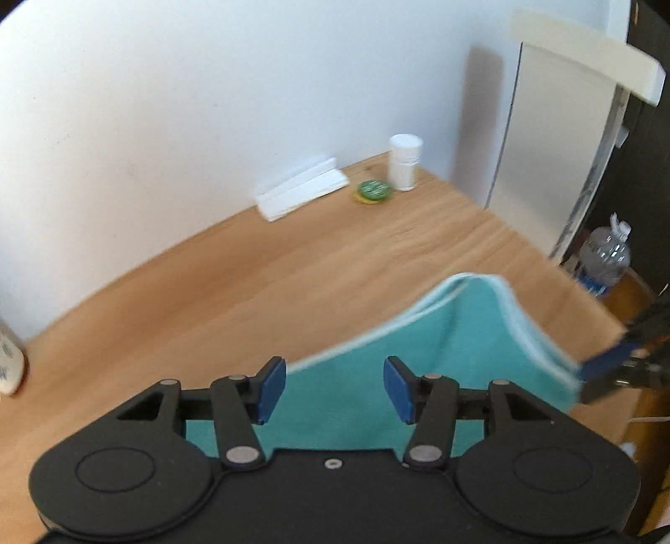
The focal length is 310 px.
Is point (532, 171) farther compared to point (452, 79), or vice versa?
point (532, 171)

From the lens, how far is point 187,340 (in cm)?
25.4

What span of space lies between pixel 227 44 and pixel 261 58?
41 millimetres

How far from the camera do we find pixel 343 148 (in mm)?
380

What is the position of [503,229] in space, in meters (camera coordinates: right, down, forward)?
(0.204, -0.069, 0.327)

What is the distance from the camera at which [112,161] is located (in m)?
0.23

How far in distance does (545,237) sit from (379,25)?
1.544 ft

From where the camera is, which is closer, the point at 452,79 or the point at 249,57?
the point at 249,57

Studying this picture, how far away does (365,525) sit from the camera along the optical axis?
41 mm

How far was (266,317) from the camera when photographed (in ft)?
0.87

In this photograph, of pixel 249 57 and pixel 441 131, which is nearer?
pixel 249 57

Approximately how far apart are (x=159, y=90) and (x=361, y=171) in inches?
10.61

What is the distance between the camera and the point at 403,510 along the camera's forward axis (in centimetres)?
4.4

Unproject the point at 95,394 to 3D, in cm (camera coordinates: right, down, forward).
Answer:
(-22.3, 10.0, 21.9)

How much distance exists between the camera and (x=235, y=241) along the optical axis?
327 millimetres

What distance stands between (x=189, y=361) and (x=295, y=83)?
303 mm

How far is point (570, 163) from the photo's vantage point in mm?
390
